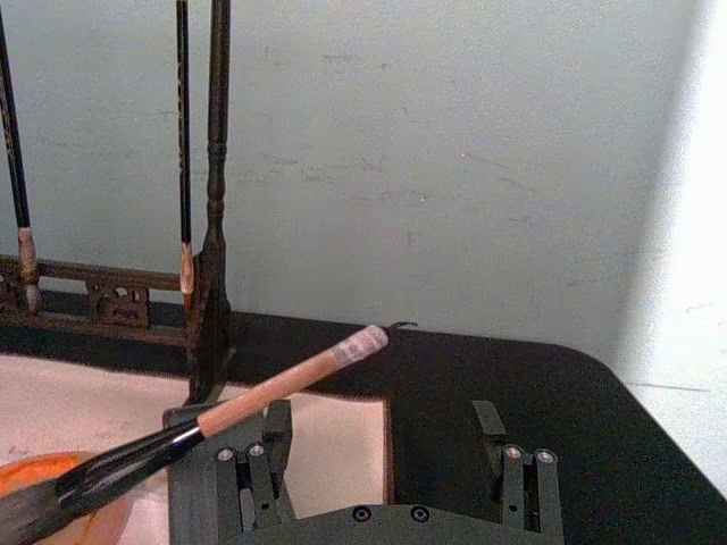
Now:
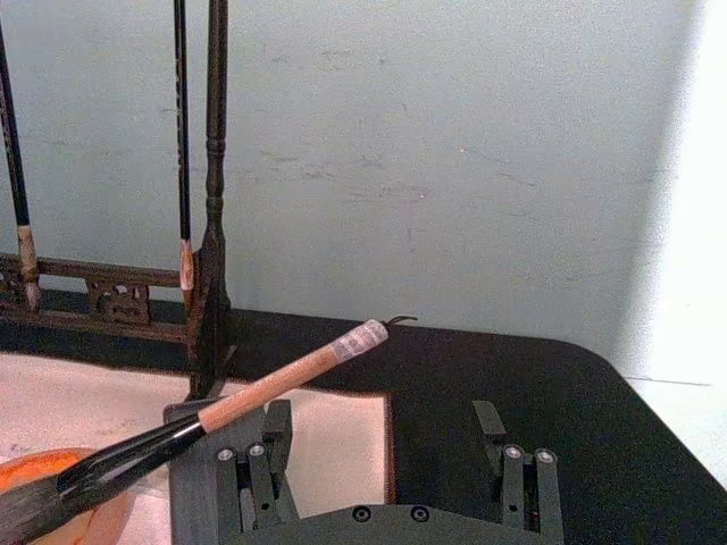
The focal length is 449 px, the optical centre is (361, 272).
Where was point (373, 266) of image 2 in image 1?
[373, 269]
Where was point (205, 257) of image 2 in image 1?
[205, 260]
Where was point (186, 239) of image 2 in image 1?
[187, 242]
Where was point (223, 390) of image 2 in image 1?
[222, 393]
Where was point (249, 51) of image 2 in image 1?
[251, 55]
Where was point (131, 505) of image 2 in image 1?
[129, 509]
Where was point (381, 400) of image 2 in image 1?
[380, 403]
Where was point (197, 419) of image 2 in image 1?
[196, 424]
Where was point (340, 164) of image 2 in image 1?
[341, 167]
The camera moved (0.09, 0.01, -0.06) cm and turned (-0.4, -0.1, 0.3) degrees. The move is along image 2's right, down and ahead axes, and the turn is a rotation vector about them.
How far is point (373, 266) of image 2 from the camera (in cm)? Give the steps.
Same point in image 1: (373, 269)
Lens distortion: small
With the camera's turn undone = (373, 269) rotated by (0.4, 0.1, -0.3) degrees = (374, 266)
Disparity in x = 374 - 373 = 1 px, too small to triangulate
Depth ≈ 51.7 cm
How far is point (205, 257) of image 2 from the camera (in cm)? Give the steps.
Same point in image 1: (205, 260)
Lens distortion: small
With the camera's turn undone = (205, 260) rotated by (0.4, 0.1, -0.3) degrees = (206, 258)
Disparity in x = 206 - 205 = 1 px, too small to triangulate
Depth ≈ 32.6 cm
